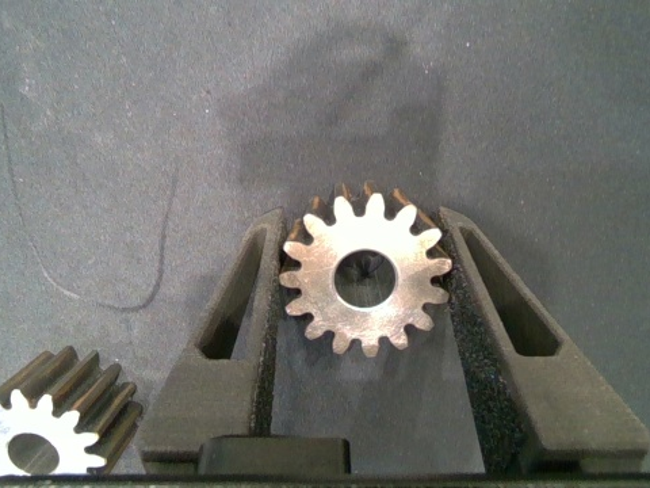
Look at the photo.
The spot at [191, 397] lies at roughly 6.9cm from the camera.
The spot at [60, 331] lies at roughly 14.1cm from the camera.
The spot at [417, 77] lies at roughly 11.8cm from the camera.
